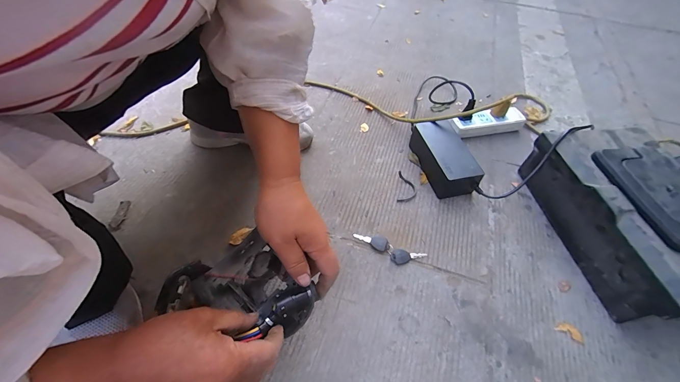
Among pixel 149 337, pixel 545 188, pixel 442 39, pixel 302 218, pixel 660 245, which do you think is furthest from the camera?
pixel 442 39

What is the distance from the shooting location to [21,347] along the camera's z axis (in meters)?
0.151

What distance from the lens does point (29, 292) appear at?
160mm

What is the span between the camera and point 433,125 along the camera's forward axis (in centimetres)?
61.8

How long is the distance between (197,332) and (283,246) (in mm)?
100

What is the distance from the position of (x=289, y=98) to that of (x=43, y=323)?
23.7 cm

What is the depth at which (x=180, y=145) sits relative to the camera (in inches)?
24.44

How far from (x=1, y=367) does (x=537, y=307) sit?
576 millimetres

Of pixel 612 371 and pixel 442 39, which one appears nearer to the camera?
pixel 612 371

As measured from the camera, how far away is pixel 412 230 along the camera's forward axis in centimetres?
52.8

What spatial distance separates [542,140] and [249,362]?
609 millimetres

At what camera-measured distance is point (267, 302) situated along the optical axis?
33.9cm

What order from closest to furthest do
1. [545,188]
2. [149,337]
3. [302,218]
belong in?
[149,337], [302,218], [545,188]

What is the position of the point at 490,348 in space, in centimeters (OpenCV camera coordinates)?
(21.4, 22.4, 42.6)

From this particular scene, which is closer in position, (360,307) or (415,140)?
(360,307)

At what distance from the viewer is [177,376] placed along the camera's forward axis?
0.741 feet

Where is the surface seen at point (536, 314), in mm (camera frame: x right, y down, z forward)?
(301, 189, 459)

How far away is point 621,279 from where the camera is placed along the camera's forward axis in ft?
1.473

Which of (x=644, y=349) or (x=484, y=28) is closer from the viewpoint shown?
(x=644, y=349)

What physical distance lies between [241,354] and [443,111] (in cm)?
68.5

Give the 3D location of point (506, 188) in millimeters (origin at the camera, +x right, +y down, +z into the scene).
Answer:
(339, -6, 609)

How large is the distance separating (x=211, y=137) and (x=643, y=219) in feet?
2.424

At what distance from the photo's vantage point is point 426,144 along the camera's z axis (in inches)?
22.97
